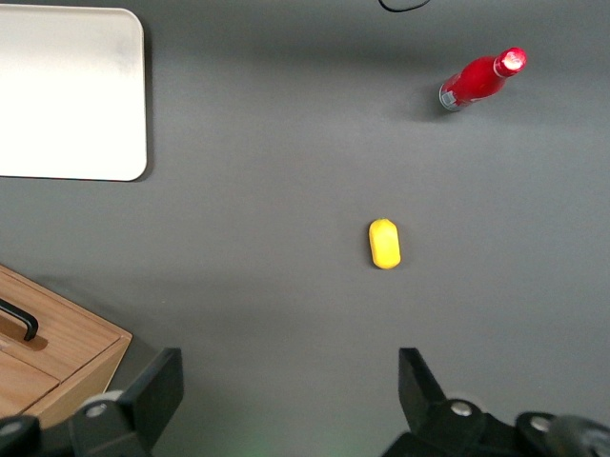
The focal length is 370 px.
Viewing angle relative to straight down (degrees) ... 9
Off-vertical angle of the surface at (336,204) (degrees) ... 90
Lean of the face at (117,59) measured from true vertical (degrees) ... 89
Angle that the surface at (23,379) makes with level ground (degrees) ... 89
